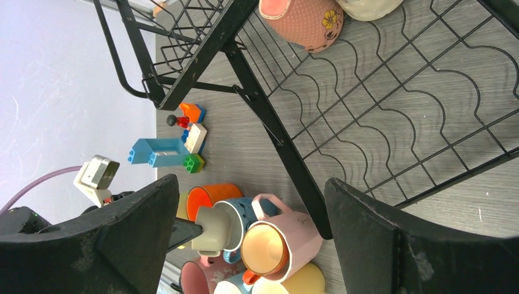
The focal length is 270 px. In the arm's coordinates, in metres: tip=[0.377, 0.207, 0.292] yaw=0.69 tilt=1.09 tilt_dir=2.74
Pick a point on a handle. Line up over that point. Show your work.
Handle: pixel (271, 197)
Spot straight below the gripper: (385, 168)
Offset right in the picture ≈ -0.154 m
Offset up in the picture ≈ -0.047 m
Picture right, in the arm's axes = (cos(yaw), sin(yaw)) = (cos(0.69), sin(0.69)) = (0.771, 0.637)
Picture up, in the arm's axes = (-sin(yaw), cos(yaw)) = (-0.637, 0.771)
Move = offset right * picture right + offset up * picture up = -0.154 * (0.771, 0.637) + (-0.047) * (-0.637, 0.771) = (-0.089, -0.134) m
New position = tip + move = (0.377, 0.207) + (-0.089, -0.134) = (0.288, 0.073) m
Length of the move = sqrt((-0.089)^2 + (-0.134)^2) = 0.161 m
Lined up already (within 0.02 m)? 0.161 >= 0.02, so no
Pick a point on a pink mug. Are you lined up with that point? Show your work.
Pink mug: pixel (283, 233)
Spot straight below the gripper: (385, 168)
Offset right in the picture ≈ -0.101 m
Offset up in the picture ≈ -0.083 m
Picture right, in the arm's axes = (cos(yaw), sin(yaw)) = (cos(0.69), sin(0.69)) = (0.771, 0.637)
Picture up, in the arm's axes = (-sin(yaw), cos(yaw)) = (-0.637, 0.771)
Move = offset right * picture right + offset up * picture up = -0.101 * (0.771, 0.637) + (-0.083) * (-0.637, 0.771) = (-0.025, -0.128) m
New position = tip + move = (0.377, 0.207) + (-0.025, -0.128) = (0.352, 0.079) m
Length of the move = sqrt((-0.025)^2 + (-0.128)^2) = 0.130 m
Lined up (within 0.02 m)? 0.130 >= 0.02, so no
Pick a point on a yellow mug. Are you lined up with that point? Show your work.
Yellow mug: pixel (312, 280)
Spot straight below the gripper: (385, 168)
Offset right in the picture ≈ -0.102 m
Offset up in the picture ≈ -0.170 m
Picture right, in the arm's axes = (cos(yaw), sin(yaw)) = (cos(0.69), sin(0.69)) = (0.771, 0.637)
Picture up, in the arm's axes = (-sin(yaw), cos(yaw)) = (-0.637, 0.771)
Move = offset right * picture right + offset up * picture up = -0.102 * (0.771, 0.637) + (-0.170) * (-0.637, 0.771) = (0.030, -0.196) m
New position = tip + move = (0.377, 0.207) + (0.030, -0.196) = (0.407, 0.011) m
Length of the move = sqrt(0.030^2 + (-0.196)^2) = 0.198 m
Lined up (within 0.02 m)? 0.198 >= 0.02, so no
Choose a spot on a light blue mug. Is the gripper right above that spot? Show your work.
Light blue mug: pixel (237, 206)
Spot straight below the gripper: (385, 168)
Offset right in the picture ≈ -0.195 m
Offset up in the picture ≈ -0.061 m
Picture right, in the arm's axes = (cos(yaw), sin(yaw)) = (cos(0.69), sin(0.69)) = (0.771, 0.637)
Picture up, in the arm's axes = (-sin(yaw), cos(yaw)) = (-0.637, 0.771)
Move = offset right * picture right + offset up * picture up = -0.195 * (0.771, 0.637) + (-0.061) * (-0.637, 0.771) = (-0.111, -0.171) m
New position = tip + move = (0.377, 0.207) + (-0.111, -0.171) = (0.266, 0.036) m
Length of the move = sqrt((-0.111)^2 + (-0.171)^2) = 0.204 m
Lined up (within 0.02 m)? 0.204 >= 0.02, so no
